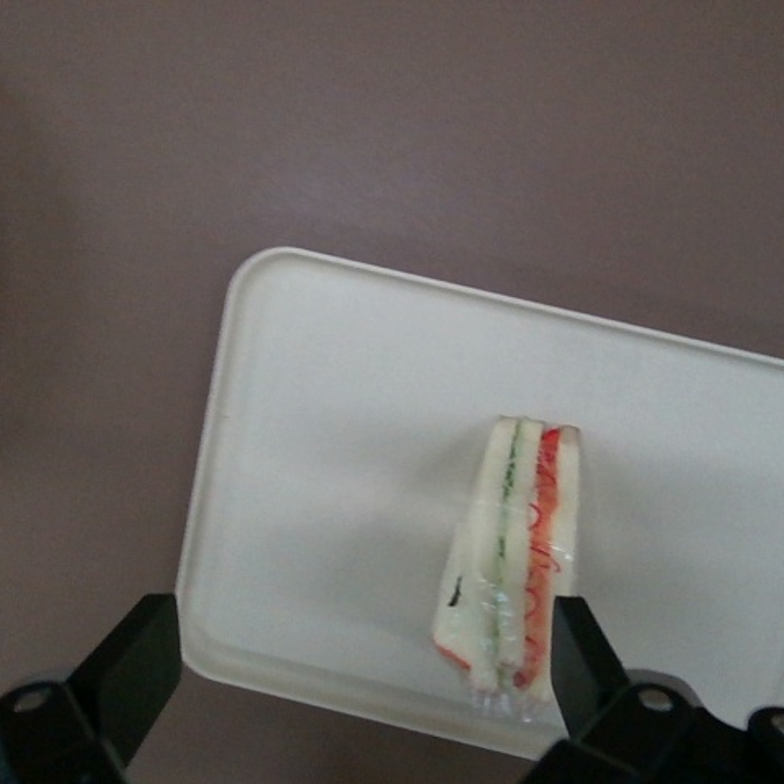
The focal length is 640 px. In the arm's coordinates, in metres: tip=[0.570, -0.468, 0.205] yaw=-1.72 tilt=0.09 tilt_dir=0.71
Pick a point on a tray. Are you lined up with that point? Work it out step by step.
Tray: at (737, 466)
Going straight down, the gripper lands at: (419, 452)
Error right in the picture ≈ 0.181 m
Error up in the picture ≈ -0.008 m
Picture right, in the arm's axes = (cos(yaw), sin(yaw)) = (cos(-1.72), sin(-1.72)) = (-0.149, -0.989)
Picture up, in the arm's axes = (-sin(yaw), cos(yaw)) = (0.989, -0.149)
Move = error right × picture right + error up × picture up = 0.181 × (-0.149, -0.989) + (-0.008) × (0.989, -0.149) = (-0.035, -0.178) m
Target = tip + move = (0.570, -0.468) + (-0.035, -0.178) = (0.535, -0.646) m
Length of the move = √((-0.035)² + (-0.178)²) = 0.181 m
Lined up (within 0.02 m)? 0.181 ≥ 0.02, so no
